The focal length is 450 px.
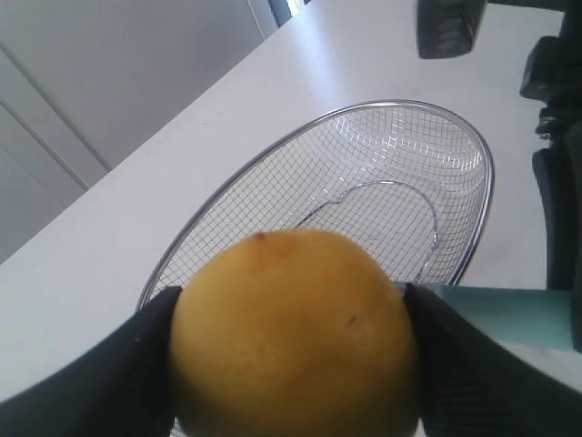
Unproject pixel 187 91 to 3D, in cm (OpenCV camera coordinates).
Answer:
(-26.1, -27.3, 115.0)

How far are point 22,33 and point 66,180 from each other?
0.310 meters

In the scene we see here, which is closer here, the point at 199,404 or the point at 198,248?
the point at 199,404

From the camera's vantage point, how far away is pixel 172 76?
1.103 meters

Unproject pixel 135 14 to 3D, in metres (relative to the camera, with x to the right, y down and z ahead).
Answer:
(-0.332, -0.397, 0.976)

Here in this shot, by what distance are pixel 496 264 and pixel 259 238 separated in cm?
28.5

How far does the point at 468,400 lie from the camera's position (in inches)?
3.12

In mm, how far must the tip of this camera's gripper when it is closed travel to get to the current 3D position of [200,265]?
275

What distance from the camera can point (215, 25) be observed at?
1.160 m

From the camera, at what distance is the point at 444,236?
14.09 inches

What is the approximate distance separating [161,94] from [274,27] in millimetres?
453

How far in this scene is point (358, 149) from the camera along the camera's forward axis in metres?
0.414

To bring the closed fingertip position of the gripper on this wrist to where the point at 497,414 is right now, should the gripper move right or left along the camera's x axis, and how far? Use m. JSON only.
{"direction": "right", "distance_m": 0.030}

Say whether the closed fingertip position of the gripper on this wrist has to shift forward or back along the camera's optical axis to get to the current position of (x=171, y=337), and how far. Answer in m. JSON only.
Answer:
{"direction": "back", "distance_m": 0.023}

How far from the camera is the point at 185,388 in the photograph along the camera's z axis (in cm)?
8.9

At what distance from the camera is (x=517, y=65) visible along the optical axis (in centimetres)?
47.7

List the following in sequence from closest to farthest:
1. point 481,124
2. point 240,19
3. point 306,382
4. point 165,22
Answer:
point 306,382 → point 481,124 → point 165,22 → point 240,19

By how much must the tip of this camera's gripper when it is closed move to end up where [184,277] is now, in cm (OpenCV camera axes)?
(-8.9, 3.4, 25.3)

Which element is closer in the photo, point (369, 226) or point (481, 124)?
point (369, 226)

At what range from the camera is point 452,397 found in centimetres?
8.6

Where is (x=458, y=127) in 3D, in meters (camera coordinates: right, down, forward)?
(0.130, -0.054, 0.346)

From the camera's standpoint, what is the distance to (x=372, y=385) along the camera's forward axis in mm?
85

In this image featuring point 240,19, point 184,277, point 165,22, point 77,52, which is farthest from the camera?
point 240,19

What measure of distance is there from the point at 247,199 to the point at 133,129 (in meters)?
0.748

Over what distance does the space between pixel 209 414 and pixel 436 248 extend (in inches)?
11.83

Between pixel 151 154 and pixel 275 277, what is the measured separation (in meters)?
0.565

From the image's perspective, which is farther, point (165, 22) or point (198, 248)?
point (165, 22)
